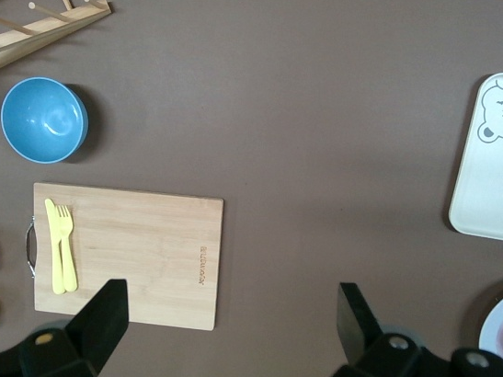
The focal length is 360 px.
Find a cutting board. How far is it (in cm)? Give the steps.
Position in the image: (155, 241)
Endpoints: (36, 247), (218, 264)
Apparent size = sqrt((218 - 36)^2 + (264 - 247)^2) = 183 px
Physical size: about 32.5 cm
Distance from the camera = focal length * physical size / apparent size = 360 * 32.5 / 183 = 63.9 cm
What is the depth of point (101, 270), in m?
0.629
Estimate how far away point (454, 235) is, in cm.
60.5
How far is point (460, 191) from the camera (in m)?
0.589
